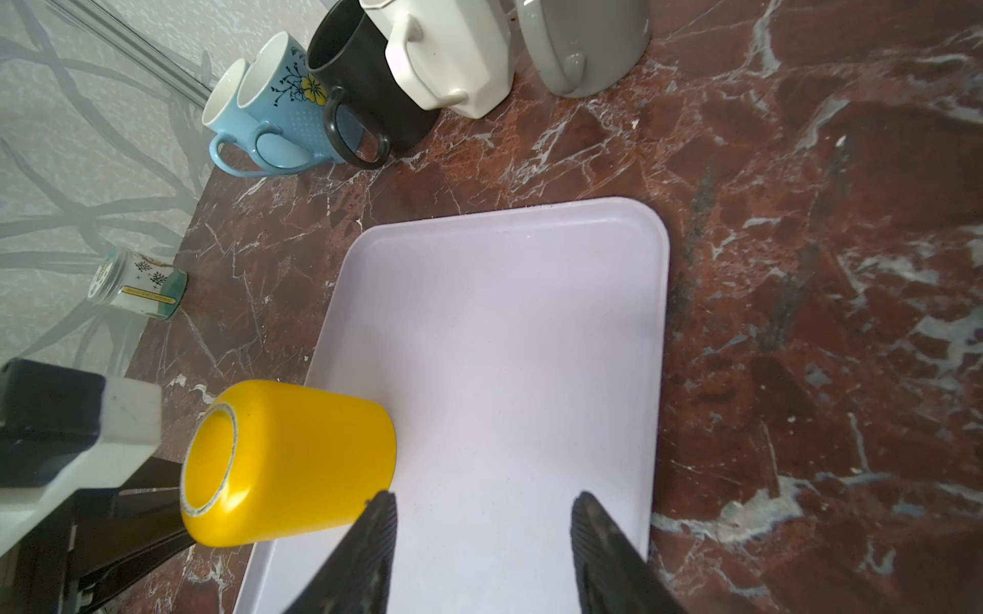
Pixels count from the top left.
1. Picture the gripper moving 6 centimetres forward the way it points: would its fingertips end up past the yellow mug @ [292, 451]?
Nope.
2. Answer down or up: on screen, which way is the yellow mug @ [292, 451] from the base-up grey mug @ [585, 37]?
Down.
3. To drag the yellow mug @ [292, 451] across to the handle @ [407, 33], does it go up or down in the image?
Up.
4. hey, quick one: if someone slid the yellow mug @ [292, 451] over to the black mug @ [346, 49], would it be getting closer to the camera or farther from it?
Farther.
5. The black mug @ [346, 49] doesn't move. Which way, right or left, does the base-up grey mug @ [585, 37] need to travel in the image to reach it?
Left.
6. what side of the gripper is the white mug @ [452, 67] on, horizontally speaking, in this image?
Left.
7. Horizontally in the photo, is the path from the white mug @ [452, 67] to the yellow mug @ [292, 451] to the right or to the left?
Left.
